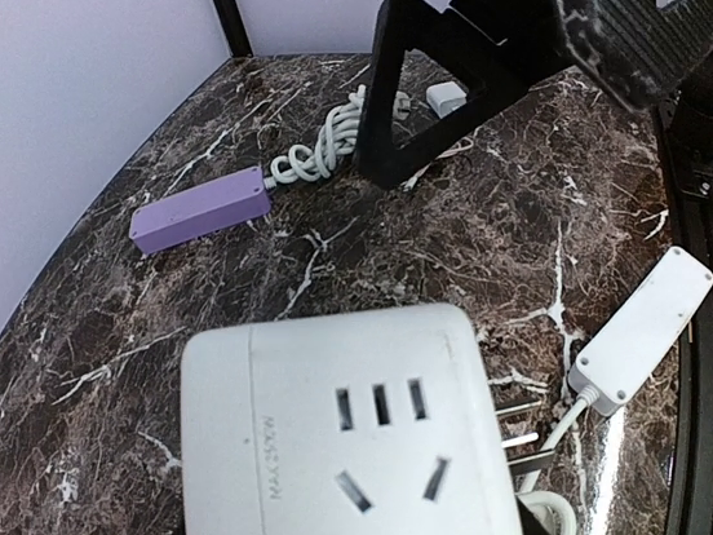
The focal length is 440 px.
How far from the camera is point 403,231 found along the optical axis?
41.2 centimetres

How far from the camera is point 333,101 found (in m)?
0.578

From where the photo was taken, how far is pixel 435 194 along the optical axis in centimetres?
43.5

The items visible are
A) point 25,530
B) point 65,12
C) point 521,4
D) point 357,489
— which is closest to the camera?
point 357,489

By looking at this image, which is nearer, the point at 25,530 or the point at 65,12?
the point at 25,530

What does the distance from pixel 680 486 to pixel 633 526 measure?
4.7 cm

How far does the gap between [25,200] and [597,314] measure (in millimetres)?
663

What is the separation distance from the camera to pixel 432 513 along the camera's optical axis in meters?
0.062

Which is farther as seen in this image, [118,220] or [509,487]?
[118,220]

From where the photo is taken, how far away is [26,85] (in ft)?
1.425

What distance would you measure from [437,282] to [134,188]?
0.425m

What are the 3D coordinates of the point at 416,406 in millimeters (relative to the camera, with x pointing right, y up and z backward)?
(10, -23, -72)

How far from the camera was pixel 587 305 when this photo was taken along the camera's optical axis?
0.331 meters

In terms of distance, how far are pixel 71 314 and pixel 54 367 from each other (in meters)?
0.066

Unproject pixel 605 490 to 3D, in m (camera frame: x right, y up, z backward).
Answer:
(0.169, -0.150, -0.242)

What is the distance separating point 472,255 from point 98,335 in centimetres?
37.6

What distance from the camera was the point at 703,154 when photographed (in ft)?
1.285

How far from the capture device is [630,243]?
358 millimetres

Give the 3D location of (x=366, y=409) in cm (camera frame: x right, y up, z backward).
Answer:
(0.2, -2.3, -7.1)

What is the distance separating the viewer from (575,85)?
20.63 inches

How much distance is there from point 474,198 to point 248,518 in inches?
15.82

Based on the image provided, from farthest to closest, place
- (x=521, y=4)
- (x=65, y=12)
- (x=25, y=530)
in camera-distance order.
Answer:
(x=65, y=12), (x=25, y=530), (x=521, y=4)

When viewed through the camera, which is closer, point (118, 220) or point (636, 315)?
point (636, 315)
